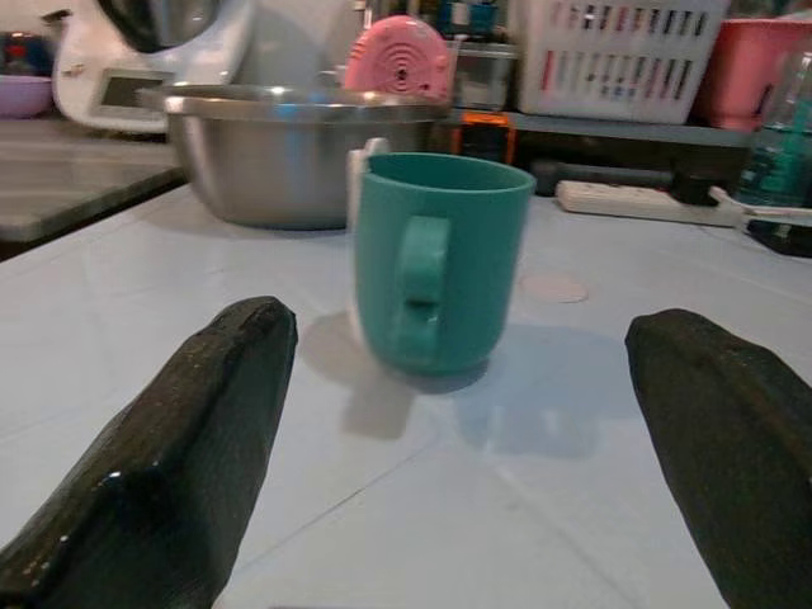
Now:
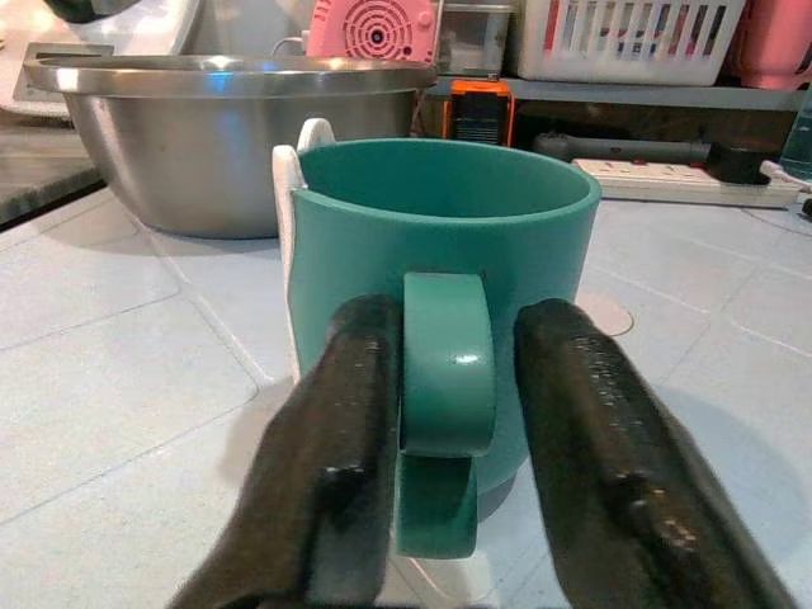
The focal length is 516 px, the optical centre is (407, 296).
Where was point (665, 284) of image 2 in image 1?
[617, 274]
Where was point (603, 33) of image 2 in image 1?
[590, 78]
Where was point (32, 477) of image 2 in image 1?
hidden
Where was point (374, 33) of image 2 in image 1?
[400, 72]
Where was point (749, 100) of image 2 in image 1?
[712, 138]
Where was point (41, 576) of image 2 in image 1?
hidden
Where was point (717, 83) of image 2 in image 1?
[687, 122]
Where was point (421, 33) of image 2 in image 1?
[439, 73]
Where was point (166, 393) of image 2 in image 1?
hidden
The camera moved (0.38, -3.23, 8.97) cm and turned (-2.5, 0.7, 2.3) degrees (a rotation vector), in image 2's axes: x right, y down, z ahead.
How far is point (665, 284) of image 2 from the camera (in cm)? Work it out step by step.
Same point in image 1: (617, 274)
Lens distortion: small
Without the rotation = (617, 274) rotated by (2.5, -0.7, -2.3) degrees = (609, 243)
Disparity in x = 609 - 665 = -56 px
Pixels from centre = 609 - 407 = 202 px
Depth = (focal length * move right - pixels from centre * move ahead) / disparity = (516 * 0.38 - 202 * 8.97) / (-56) = (196.08 - 1811.94) / (-56) = -1615.86 / (-56) = 28.9 cm
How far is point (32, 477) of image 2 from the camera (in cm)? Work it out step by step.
Same point in image 1: hidden, so can't triangulate
Depth by eye ≈ 14.4 cm
